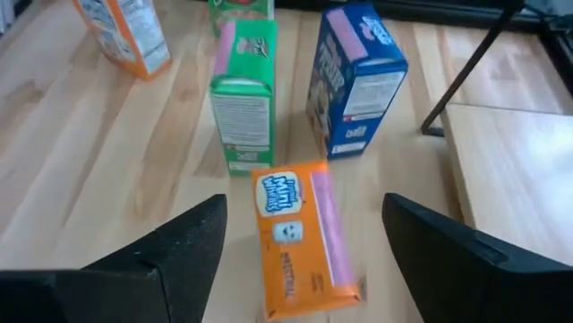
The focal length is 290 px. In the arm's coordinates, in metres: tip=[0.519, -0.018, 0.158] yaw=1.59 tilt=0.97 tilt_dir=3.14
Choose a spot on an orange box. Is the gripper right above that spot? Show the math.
Orange box: pixel (297, 235)
Going straight down, the gripper lands at: (307, 237)
Gap right in the picture ≈ -0.004 m
Gap up in the picture ≈ 0.001 m
Picture right, in the arm's axes = (cos(yaw), sin(yaw)) = (cos(1.59), sin(1.59)) = (-0.019, 1.000)
Picture up, in the arm's axes = (-sin(yaw), cos(yaw)) = (-1.000, -0.019)
Move = gap right · picture right + gap up · picture up = -0.004 · (-0.019, 1.000) + 0.001 · (-1.000, -0.019) = (-0.001, -0.004) m
Target = tip + move = (0.519, -0.018) + (-0.001, -0.004) = (0.518, -0.022) m
Distance to move = √((-0.001)² + (-0.004)²) = 0.004 m
Lined up (within 0.02 m)? 0.004 < 0.02, so yes
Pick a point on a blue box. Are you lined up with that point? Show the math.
Blue box: pixel (355, 81)
Going straight down, the gripper lands at: (307, 237)
Gap right in the picture ≈ 0.038 m
Gap up in the picture ≈ 0.113 m
Picture right, in the arm's axes = (cos(yaw), sin(yaw)) = (cos(1.59), sin(1.59)) = (-0.019, 1.000)
Picture up, in the arm's axes = (-sin(yaw), cos(yaw)) = (-1.000, -0.019)
Move = gap right · picture right + gap up · picture up = 0.038 · (-0.019, 1.000) + 0.113 · (-1.000, -0.019) = (-0.114, 0.036) m
Target = tip + move = (0.519, -0.018) + (-0.114, 0.036) = (0.405, 0.018) m
Distance to move = √((-0.114)² + 0.036²) = 0.120 m
Lined up (within 0.02 m)? 0.120 ≥ 0.02, so no
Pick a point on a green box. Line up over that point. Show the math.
Green box: pixel (242, 106)
Going straight down, the gripper lands at: (307, 237)
Gap right in the picture ≈ -0.038 m
Gap up in the picture ≈ 0.092 m
Picture right, in the arm's axes = (cos(yaw), sin(yaw)) = (cos(1.59), sin(1.59)) = (-0.019, 1.000)
Picture up, in the arm's axes = (-sin(yaw), cos(yaw)) = (-1.000, -0.019)
Move = gap right · picture right + gap up · picture up = -0.038 · (-0.019, 1.000) + 0.092 · (-1.000, -0.019) = (-0.091, -0.040) m
Target = tip + move = (0.519, -0.018) + (-0.091, -0.040) = (0.428, -0.058) m
Distance to move = √((-0.091)² + (-0.040)²) = 0.099 m
Lined up to begin with (within 0.02 m)? 0.099 ≥ 0.02, so no
